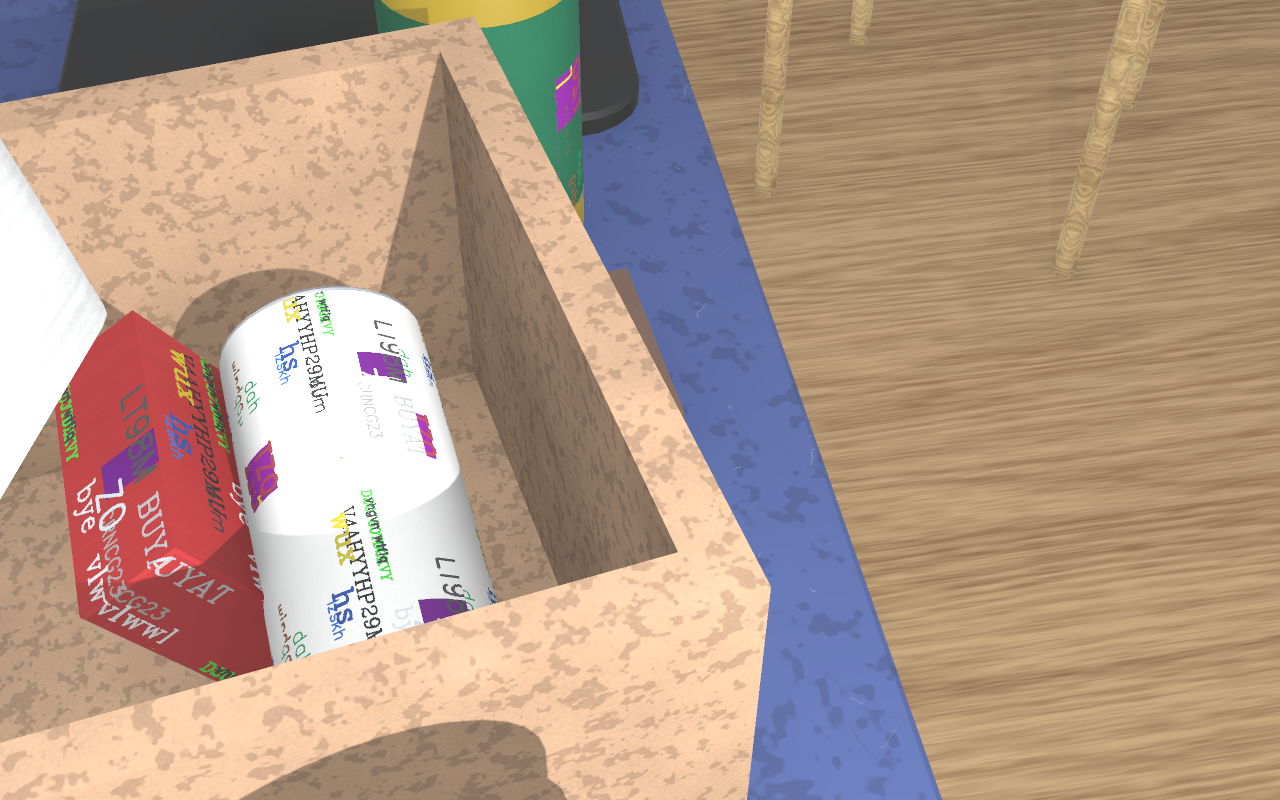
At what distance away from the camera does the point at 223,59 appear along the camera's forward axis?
57.8cm

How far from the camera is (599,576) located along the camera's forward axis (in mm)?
267

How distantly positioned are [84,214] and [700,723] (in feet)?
0.693

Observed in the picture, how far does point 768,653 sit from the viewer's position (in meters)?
0.400

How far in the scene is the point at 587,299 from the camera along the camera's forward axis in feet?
1.046

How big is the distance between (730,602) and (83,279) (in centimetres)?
15.7

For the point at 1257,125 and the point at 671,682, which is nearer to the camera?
the point at 671,682

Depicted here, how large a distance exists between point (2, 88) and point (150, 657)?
0.957 ft

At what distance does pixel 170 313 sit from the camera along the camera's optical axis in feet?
1.357

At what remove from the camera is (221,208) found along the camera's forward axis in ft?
1.298

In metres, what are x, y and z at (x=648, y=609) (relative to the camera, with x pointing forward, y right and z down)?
(0.262, 0.002, 0.037)

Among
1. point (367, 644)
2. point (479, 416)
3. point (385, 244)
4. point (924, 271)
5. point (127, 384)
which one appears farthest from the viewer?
point (924, 271)

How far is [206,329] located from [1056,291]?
147.3cm

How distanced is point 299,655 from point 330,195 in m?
0.137

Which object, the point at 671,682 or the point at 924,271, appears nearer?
the point at 671,682

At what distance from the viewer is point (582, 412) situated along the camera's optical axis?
0.323 metres

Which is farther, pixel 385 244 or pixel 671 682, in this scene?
pixel 385 244

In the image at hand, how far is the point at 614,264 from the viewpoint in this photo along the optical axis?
1.674 ft

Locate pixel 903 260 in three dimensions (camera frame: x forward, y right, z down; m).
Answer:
(1.794, 0.317, -0.168)

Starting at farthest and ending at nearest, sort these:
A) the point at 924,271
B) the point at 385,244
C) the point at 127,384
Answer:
the point at 924,271, the point at 385,244, the point at 127,384

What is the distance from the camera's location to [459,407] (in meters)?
0.458

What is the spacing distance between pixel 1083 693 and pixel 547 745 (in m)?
1.191

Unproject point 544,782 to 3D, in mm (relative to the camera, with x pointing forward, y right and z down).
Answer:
(286, -18, 73)
